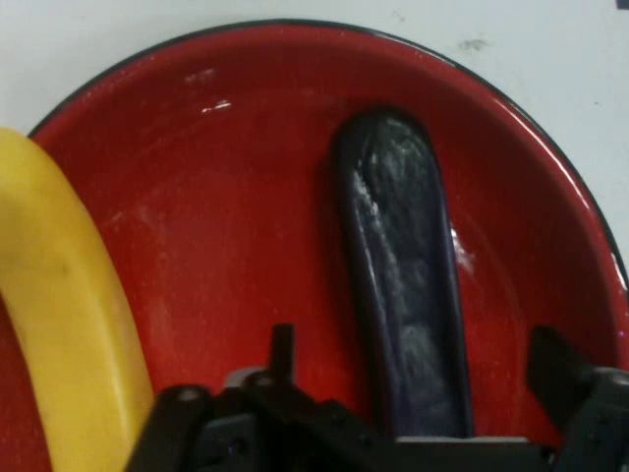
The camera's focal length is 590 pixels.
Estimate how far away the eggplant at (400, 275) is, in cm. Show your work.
Actual size ≈ 3.9 cm
Endpoints: (352, 284), (455, 266)
Apparent size = sqrt((455 - 352)^2 + (284 - 266)^2) = 105 px
Depth = focal length * actual size / apparent size = 590 * 3.9 / 105 = 21.9 cm
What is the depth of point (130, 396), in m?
0.198
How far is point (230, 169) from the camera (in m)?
0.246
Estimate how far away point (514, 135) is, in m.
0.224
